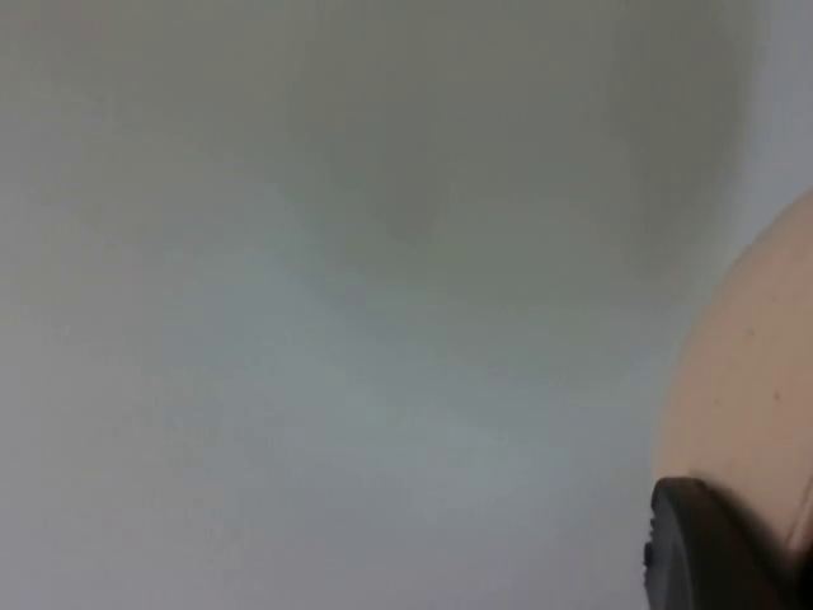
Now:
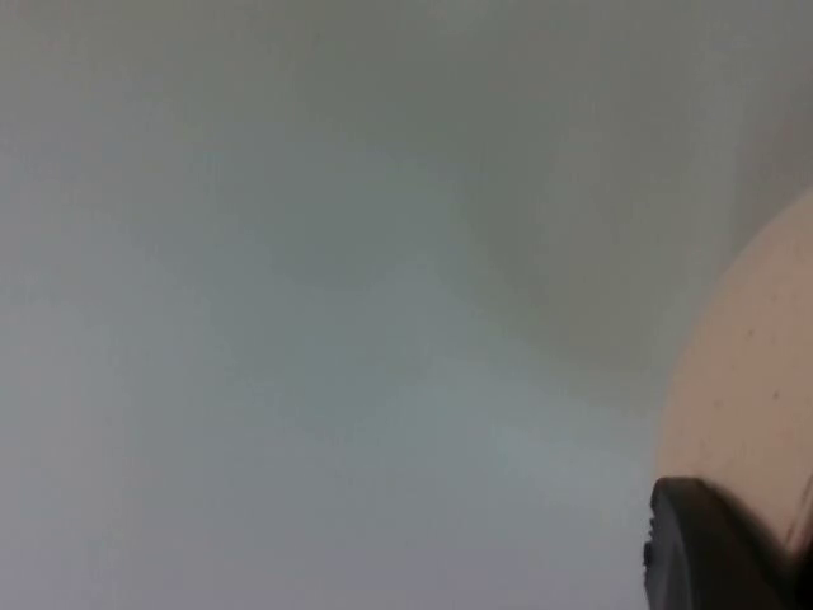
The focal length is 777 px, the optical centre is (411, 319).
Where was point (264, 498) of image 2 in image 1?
[130, 575]
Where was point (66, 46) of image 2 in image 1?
out of view
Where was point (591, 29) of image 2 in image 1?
[418, 80]
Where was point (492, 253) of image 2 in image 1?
[344, 300]
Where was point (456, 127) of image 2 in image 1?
[297, 181]
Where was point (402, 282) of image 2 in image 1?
[256, 338]
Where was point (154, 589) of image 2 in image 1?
out of view
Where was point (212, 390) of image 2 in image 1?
[59, 475]
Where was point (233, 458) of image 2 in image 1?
[90, 540]
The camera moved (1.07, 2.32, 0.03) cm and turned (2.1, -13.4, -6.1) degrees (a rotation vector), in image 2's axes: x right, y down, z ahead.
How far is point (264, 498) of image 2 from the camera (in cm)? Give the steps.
In image 1: (130, 575)
Lens distortion: small
Without the rotation = (130, 575) rotated by (-2.1, 13.4, 6.1) degrees = (295, 571)
Parallax in y = 571 - 498 = 73 px
Pixels from centre = 571 - 319 = 252 px
Depth = (focal length · move down - pixels from centre · move ahead) / parallax = (777 · 2.32 - 252 · 0.03) / 73 = (1802.64 - 7.56) / 73 = 1795.08 / 73 = 24.6 cm
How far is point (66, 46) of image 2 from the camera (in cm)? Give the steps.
In image 1: out of view, so can't triangulate
Depth by eye ≈ 21.0 cm
